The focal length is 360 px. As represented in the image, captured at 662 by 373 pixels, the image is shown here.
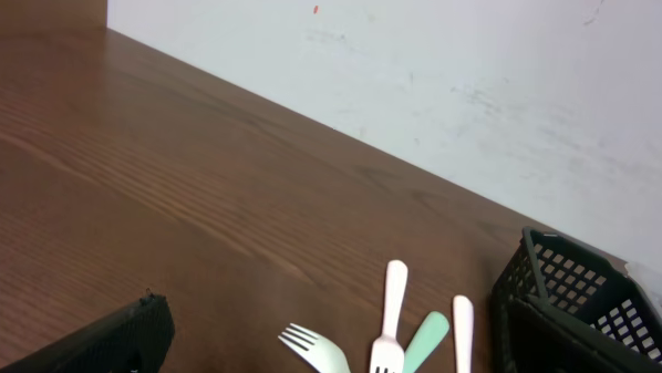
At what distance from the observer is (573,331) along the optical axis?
0.236ft

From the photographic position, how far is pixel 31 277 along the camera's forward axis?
0.247m

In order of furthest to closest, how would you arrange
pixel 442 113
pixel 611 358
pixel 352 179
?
pixel 442 113 > pixel 352 179 > pixel 611 358

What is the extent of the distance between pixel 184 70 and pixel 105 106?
197mm

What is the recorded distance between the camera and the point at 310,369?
26.6 cm

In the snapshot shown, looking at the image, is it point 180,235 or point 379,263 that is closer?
point 180,235

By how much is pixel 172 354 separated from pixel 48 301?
89mm

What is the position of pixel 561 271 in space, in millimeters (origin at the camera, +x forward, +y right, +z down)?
(377, 247, 91)

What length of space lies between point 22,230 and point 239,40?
430mm

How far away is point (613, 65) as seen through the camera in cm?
46.5

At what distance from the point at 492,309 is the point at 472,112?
0.975 ft

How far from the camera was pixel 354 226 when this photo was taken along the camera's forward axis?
0.427 metres

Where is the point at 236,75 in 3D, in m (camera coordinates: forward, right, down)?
(0.627, -0.164, -0.192)

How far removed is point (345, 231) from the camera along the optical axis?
413mm

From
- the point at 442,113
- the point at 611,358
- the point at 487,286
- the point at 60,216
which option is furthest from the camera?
the point at 442,113

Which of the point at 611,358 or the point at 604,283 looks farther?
the point at 604,283

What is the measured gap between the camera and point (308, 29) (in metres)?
0.554

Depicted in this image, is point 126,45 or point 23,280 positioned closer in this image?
point 23,280

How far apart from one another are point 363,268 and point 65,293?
25.2 cm

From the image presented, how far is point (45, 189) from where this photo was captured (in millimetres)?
312

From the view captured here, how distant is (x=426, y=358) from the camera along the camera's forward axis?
31.2cm

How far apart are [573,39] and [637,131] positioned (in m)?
0.164

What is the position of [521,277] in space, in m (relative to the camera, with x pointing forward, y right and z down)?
(0.328, 0.177, 0.084)
